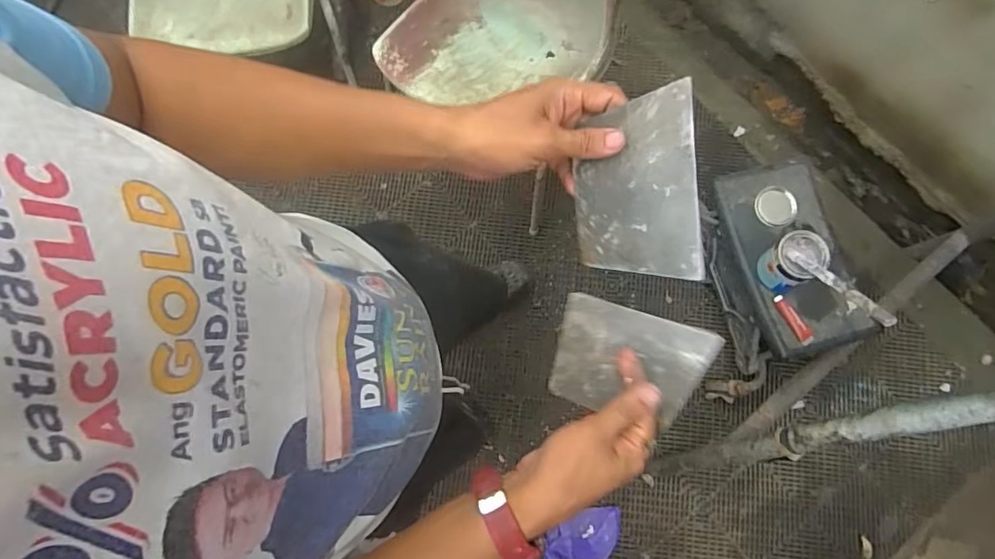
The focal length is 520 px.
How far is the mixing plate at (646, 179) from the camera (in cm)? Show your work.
Edges: (683, 78), (698, 282)
True size: about 16.2 cm
Apparent size = sqrt((698 - 683)^2 + (282 - 78)^2) = 205 px
Distance = focal length * true size / apparent size = 520 * 16.2 / 205 = 41.1 cm
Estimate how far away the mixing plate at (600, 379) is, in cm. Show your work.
Edges: (557, 338), (702, 381)
True size: about 13.7 cm
Apparent size = sqrt((702 - 557)^2 + (381 - 338)^2) = 151 px
Distance = focal length * true size / apparent size = 520 * 13.7 / 151 = 47.2 cm
